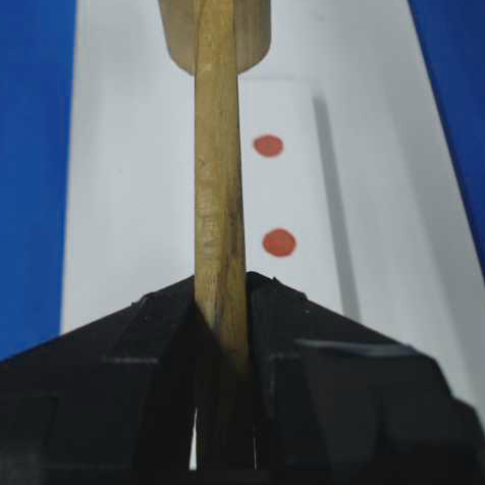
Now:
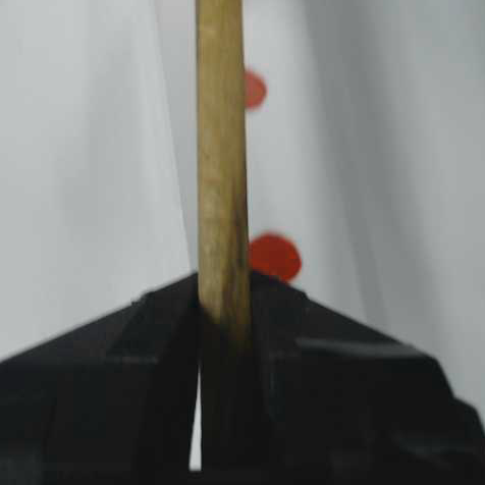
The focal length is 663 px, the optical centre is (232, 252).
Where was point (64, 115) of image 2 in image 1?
[172, 259]
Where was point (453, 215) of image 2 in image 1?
[445, 354]
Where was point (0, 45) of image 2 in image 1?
[134, 209]
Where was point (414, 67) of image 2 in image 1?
[421, 247]
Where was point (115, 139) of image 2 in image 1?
hidden
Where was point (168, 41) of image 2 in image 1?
[249, 216]
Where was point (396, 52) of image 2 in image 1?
[409, 235]
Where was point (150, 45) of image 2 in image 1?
hidden
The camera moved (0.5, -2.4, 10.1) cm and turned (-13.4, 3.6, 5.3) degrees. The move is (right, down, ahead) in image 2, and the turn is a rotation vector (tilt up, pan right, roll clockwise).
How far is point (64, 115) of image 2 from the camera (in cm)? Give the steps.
Same point in image 1: (172, 259)
Lens distortion: small
With the camera's turn undone = (172, 259) rotated by (13.4, -3.6, -5.3) degrees = (121, 109)
Parallax in x = 121 - 64 = 57 px
Pixels from centre = 121 - 232 = -111 px
Depth = (focal length * move right - pixels from centre * move ahead) / parallax = (663 * 0.5 - (-111) * 10.1) / 57 = (331.5 - (-1121.1)) / 57 = 1452.6 / 57 = 25.5 cm
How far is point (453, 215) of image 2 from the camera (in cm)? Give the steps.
Same point in image 1: (445, 354)
Lens distortion: small
With the camera's turn undone = (445, 354) rotated by (13.4, -3.6, -5.3) degrees = (400, 180)
Parallax in x = 400 - 453 = -53 px
Pixels from centre = 400 - 232 = 168 px
Depth = (focal length * move right - pixels from centre * move ahead) / parallax = (663 * 0.5 - 168 * 10.1) / (-53) = (331.5 - 1696.8) / (-53) = -1365.3 / (-53) = 25.8 cm
